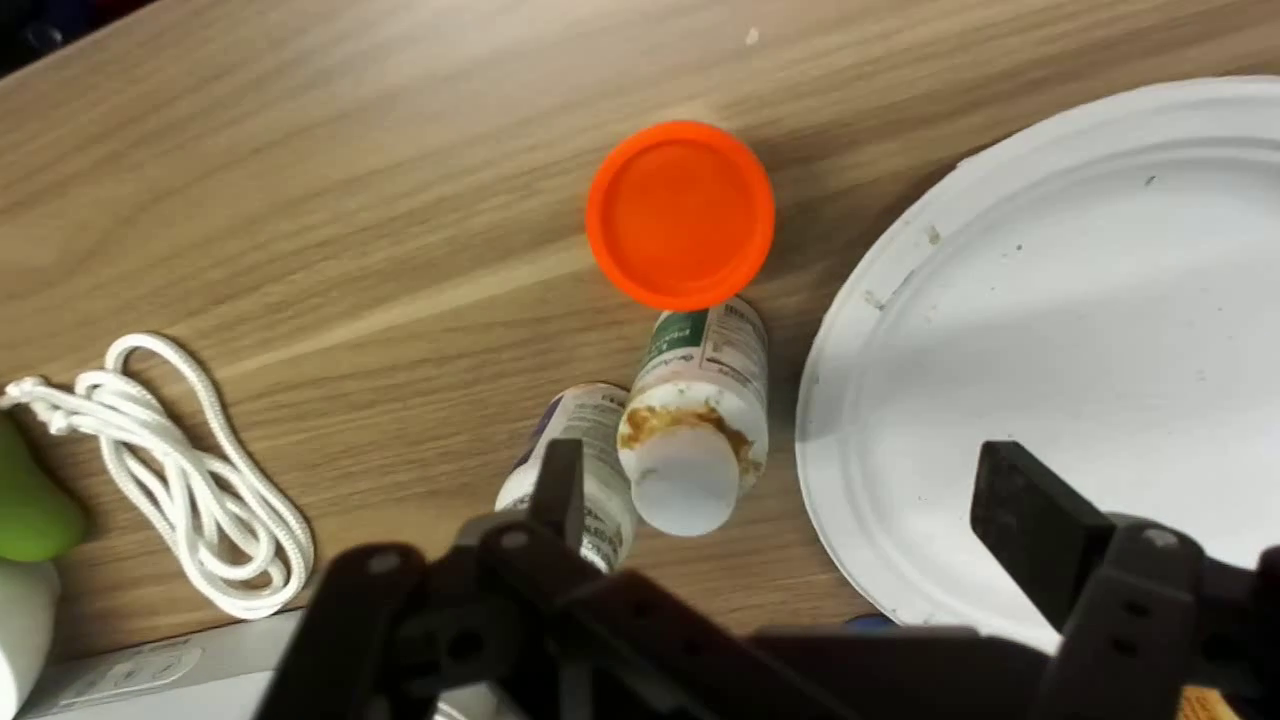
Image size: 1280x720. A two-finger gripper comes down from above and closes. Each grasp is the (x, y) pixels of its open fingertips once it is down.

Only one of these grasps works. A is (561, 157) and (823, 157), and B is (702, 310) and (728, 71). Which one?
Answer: A

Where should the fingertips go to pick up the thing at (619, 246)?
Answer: [[582, 142], [797, 252]]

